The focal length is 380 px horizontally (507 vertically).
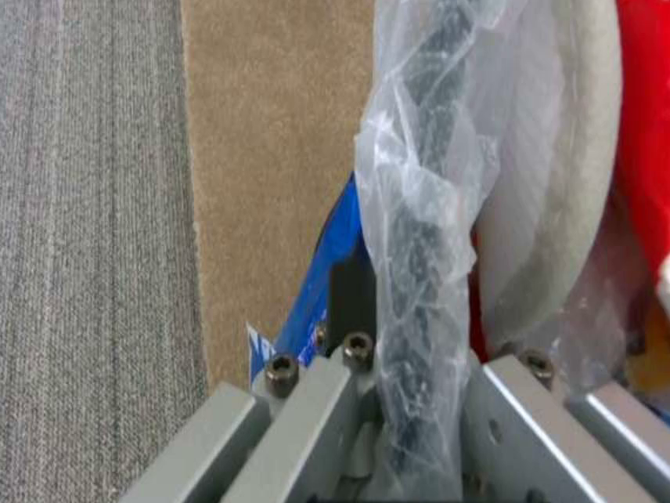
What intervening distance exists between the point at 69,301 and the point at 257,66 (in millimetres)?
339

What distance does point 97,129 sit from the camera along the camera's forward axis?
519 mm

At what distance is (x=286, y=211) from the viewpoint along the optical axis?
0.499 metres

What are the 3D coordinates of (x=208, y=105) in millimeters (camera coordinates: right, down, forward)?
(-178, -154, 541)

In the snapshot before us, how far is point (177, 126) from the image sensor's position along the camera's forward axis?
1.739 feet

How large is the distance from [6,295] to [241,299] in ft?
0.876

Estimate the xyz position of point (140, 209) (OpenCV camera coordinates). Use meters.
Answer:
(-0.247, -0.040, 0.488)

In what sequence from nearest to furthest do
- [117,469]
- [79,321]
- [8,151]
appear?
[117,469], [79,321], [8,151]

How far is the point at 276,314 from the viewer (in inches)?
17.93

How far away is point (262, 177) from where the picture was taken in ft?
1.680

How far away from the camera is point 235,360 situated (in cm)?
43.6

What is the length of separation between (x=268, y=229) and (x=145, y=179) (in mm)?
170

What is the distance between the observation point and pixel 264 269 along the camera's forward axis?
0.472 metres

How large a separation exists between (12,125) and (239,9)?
1.093 feet

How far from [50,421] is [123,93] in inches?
12.99

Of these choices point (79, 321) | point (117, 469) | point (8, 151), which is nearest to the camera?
point (117, 469)

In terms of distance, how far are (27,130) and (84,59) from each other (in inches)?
4.25

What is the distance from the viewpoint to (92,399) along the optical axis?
416 mm

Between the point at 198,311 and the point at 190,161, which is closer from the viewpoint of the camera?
the point at 198,311

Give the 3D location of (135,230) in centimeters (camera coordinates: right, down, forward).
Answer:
(-24.8, -1.9, 47.9)

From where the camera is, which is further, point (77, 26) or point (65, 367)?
point (77, 26)

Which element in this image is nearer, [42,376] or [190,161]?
[42,376]

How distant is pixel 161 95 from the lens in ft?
1.784
